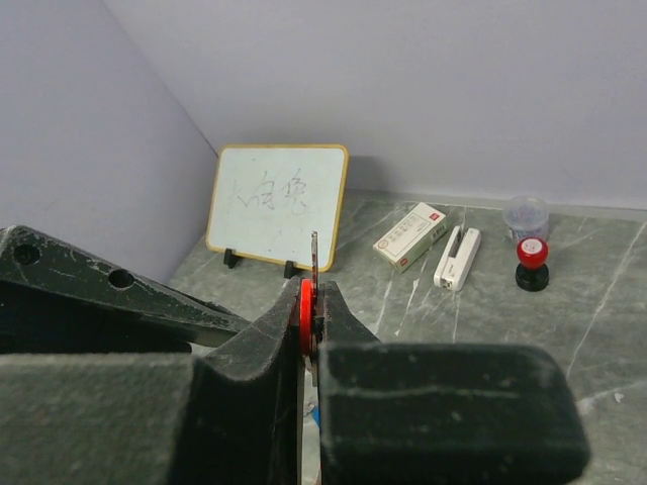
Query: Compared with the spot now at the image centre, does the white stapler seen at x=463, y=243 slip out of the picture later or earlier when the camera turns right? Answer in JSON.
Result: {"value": "later"}
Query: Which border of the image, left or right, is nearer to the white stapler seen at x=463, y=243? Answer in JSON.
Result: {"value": "right"}
